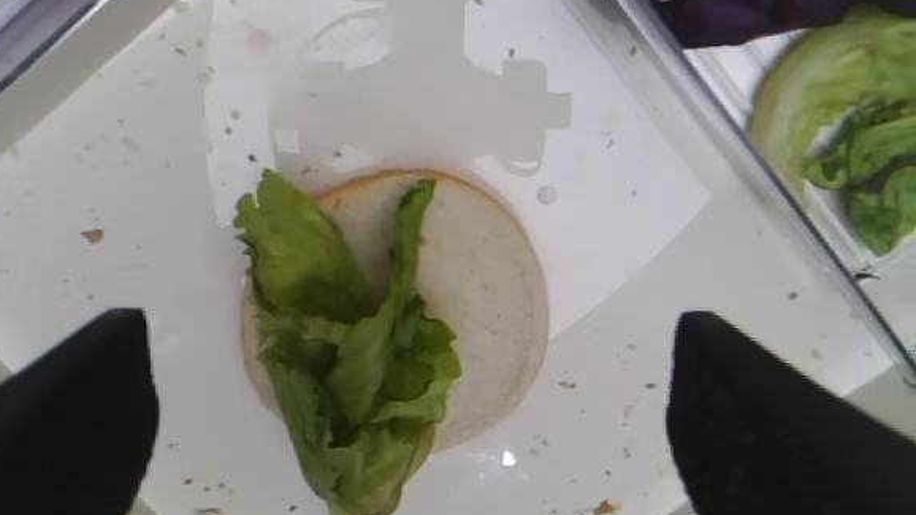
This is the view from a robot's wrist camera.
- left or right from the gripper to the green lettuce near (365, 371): left
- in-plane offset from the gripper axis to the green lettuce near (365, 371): left: 1.2cm, then down: 5.8cm
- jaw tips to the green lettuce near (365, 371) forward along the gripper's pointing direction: 7.6cm
